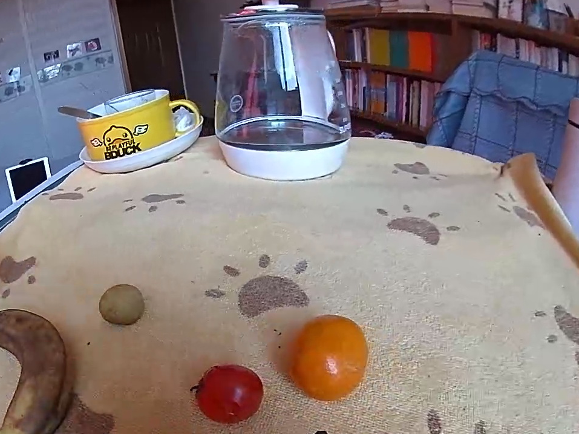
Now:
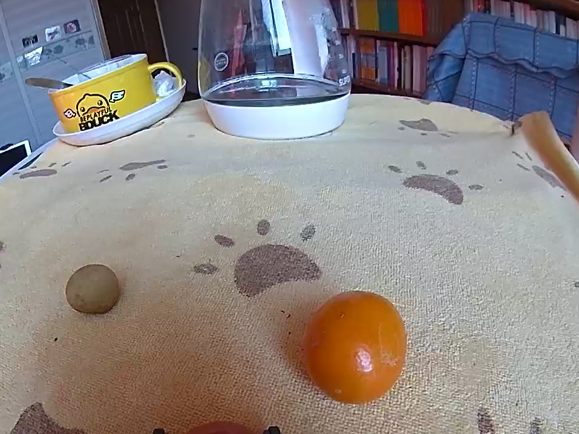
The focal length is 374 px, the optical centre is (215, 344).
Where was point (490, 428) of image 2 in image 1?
[438, 425]
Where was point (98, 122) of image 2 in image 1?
[122, 153]
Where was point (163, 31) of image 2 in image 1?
[181, 53]
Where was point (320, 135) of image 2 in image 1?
[321, 178]
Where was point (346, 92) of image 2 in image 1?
[347, 137]
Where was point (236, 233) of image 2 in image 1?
[241, 265]
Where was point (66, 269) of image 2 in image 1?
[96, 286]
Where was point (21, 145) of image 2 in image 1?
[40, 161]
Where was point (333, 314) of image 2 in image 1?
[311, 331]
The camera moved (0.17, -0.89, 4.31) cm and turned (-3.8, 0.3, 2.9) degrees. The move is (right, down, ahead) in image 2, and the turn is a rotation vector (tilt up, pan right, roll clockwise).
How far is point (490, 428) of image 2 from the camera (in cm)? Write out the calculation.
Same point in image 1: (438, 425)
Lens distortion: too large to triangulate
Depth by eye ~ 11.4 cm
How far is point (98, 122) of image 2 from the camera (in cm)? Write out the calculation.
Same point in image 1: (122, 153)
Lens distortion: too large to triangulate
Depth by eye ~ 36.8 cm
